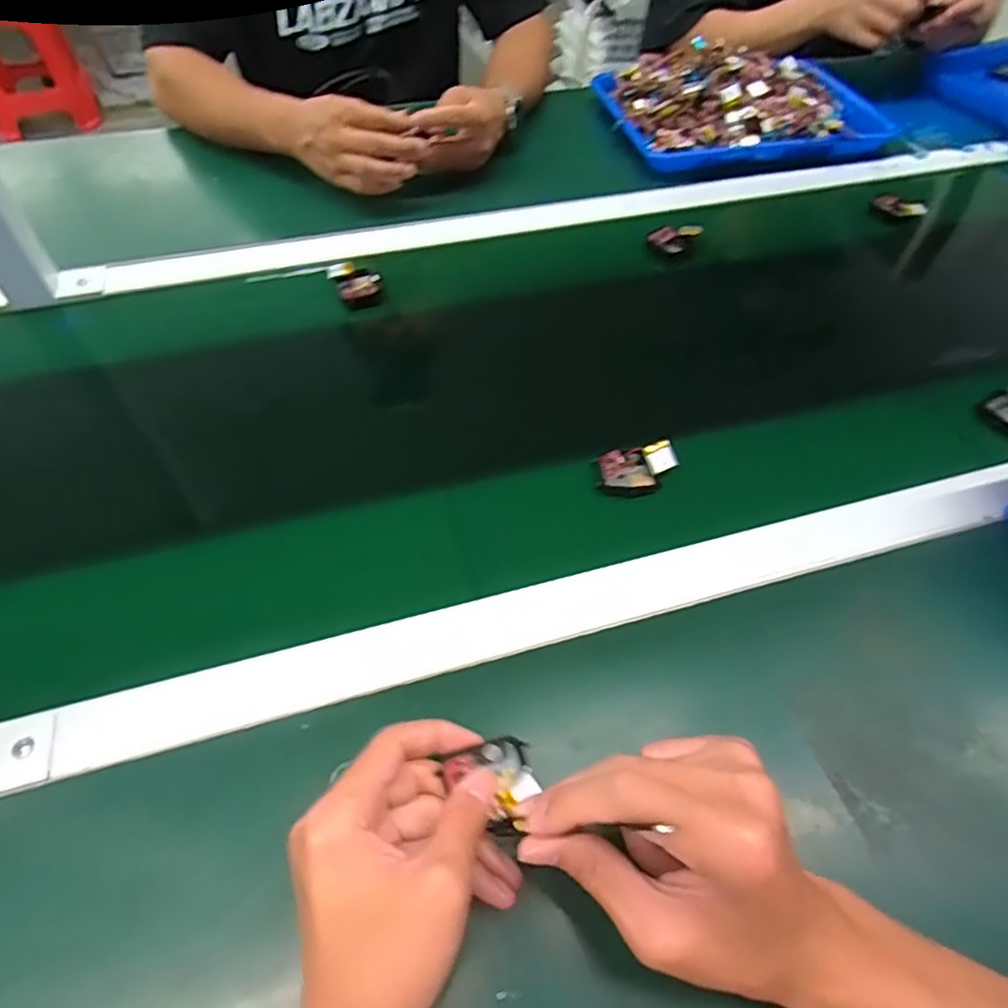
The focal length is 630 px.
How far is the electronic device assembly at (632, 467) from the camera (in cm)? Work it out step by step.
Endpoints: (598, 480), (679, 462)
True span ≈ 6.2 cm
Span in pixels = sqrt((679 - 598)^2 + (480 - 462)^2) = 83 px
Distance = focal length * true span / span in pixels = 630 * 6.2 / 83 = 47.1 cm
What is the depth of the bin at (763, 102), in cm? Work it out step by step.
Endpoints: (592, 81), (896, 137)
True span ≈ 39.4 cm
Span in pixels = sqrt((896 - 592)^2 + (137 - 81)^2) = 309 px
Distance = focal length * true span / span in pixels = 630 * 39.4 / 309 = 80.3 cm
